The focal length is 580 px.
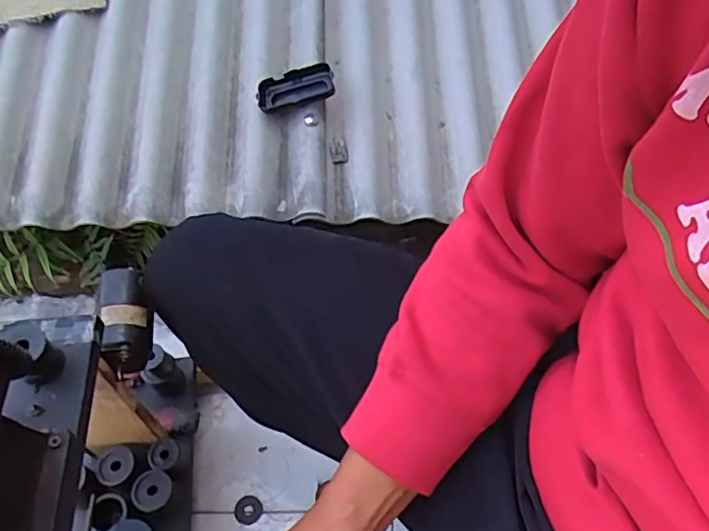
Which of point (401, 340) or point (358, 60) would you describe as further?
point (358, 60)

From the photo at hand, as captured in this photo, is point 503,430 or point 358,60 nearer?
point 503,430

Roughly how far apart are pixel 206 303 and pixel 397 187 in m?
0.343

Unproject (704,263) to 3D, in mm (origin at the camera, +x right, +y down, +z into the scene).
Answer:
(154, -1, 254)

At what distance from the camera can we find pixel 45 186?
800 mm

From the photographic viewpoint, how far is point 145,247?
3.024ft

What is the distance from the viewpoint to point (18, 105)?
804 mm

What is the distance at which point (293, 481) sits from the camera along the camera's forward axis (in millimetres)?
765

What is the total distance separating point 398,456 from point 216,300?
0.254 meters

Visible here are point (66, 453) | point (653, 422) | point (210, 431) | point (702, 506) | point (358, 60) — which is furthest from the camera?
point (358, 60)

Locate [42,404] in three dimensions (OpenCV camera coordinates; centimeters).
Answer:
(-23.0, 10.3, 42.5)

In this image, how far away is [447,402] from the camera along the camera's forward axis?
1.393 feet

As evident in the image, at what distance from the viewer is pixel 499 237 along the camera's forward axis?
0.431 meters

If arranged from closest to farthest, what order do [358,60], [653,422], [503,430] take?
[653,422], [503,430], [358,60]

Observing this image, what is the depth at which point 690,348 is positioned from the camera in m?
0.284

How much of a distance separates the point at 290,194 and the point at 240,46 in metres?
0.279

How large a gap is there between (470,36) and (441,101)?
0.136 meters

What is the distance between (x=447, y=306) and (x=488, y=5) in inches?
27.25

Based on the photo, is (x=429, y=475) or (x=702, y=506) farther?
(x=429, y=475)

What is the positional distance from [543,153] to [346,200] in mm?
445

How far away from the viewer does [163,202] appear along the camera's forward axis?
30.62 inches

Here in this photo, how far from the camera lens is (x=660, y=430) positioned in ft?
0.983

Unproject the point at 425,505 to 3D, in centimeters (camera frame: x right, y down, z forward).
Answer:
(5.5, 18.6, 44.8)
